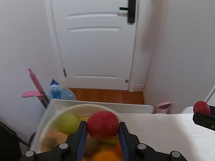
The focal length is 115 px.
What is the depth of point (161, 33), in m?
0.76
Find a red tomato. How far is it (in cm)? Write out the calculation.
Position in the image: (102, 128)
Opposite edges: (86, 127), (118, 123)
Apparent size = sqrt((118 - 86)^2 + (127 - 123)^2) = 32 px
Physical size: about 3.1 cm
Distance from the camera = focal length * physical size / apparent size = 115 * 3.1 / 32 = 11.1 cm
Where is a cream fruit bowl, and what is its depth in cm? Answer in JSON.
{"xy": [51, 122], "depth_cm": 23.9}
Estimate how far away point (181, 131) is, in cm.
24.8
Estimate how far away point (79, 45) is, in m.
1.02
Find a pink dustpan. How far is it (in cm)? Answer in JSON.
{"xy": [34, 93], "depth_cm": 41.2}
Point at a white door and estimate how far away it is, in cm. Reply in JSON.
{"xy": [96, 37], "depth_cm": 95.1}
